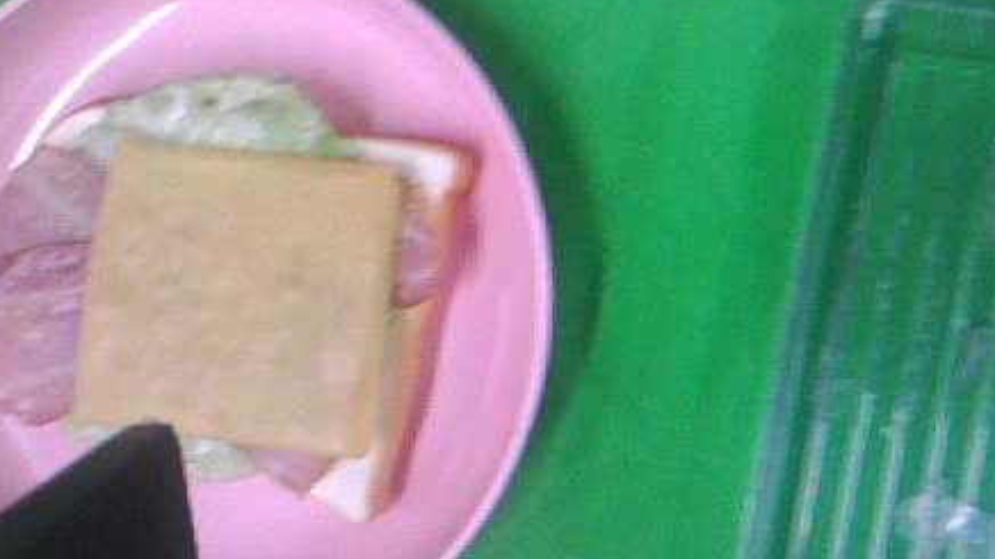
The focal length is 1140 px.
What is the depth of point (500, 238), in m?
0.336
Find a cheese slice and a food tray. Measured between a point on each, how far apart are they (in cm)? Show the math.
Cheese slice: at (240, 286), depth ≈ 32.4 cm
Food tray: at (991, 252), depth ≈ 33.0 cm
Gap in the image plane ≈ 21.5 cm
Depth gap = 33.0 - 32.4 = 0.6 cm
Total distance = sqrt(gap in the image plane^2 + depth gap^2) = sqrt(21.5^2 + 0.6^2) = 21.5 cm
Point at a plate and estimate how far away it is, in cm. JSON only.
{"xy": [149, 12], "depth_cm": 35.1}
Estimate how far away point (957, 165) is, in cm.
33.1
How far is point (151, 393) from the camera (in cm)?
32.6
